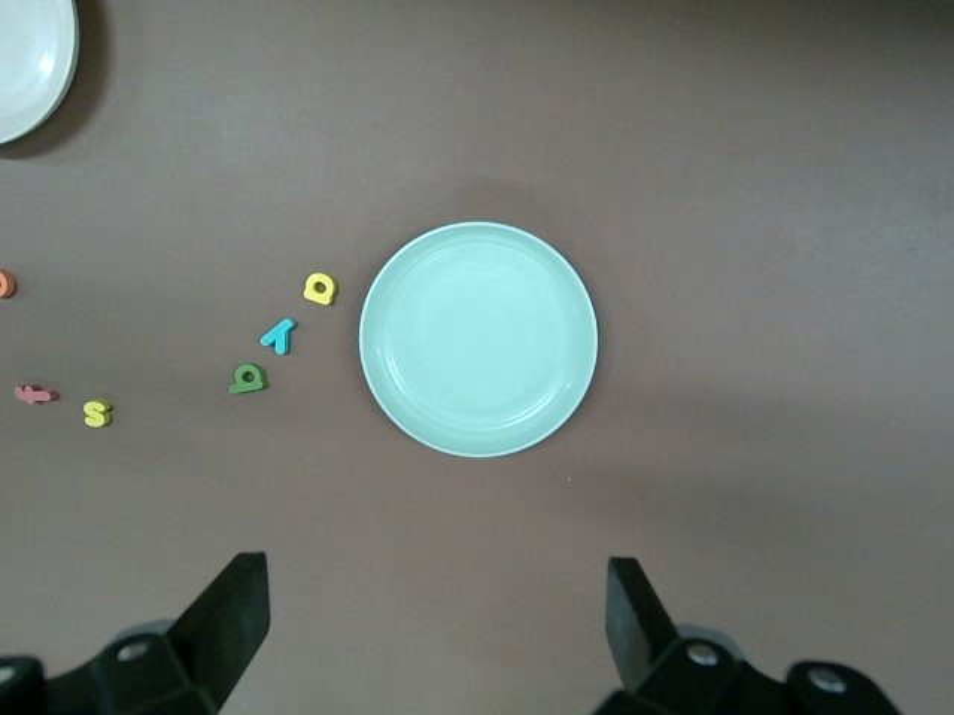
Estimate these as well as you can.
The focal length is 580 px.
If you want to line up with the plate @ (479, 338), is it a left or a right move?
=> right
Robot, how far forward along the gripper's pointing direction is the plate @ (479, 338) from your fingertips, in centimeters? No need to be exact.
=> about 34 cm
